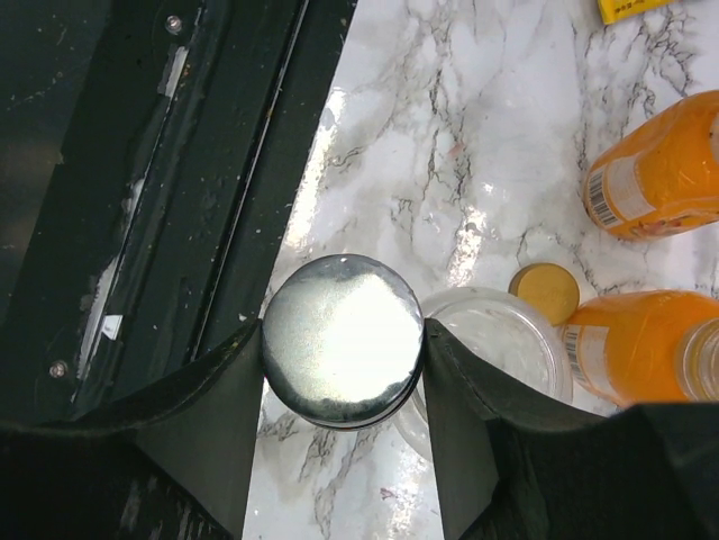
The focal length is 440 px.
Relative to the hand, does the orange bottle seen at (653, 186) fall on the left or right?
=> Right!
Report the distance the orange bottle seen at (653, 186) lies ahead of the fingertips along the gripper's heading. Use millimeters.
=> 86 millimeters more.
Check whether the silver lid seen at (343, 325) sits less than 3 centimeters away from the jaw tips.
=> yes
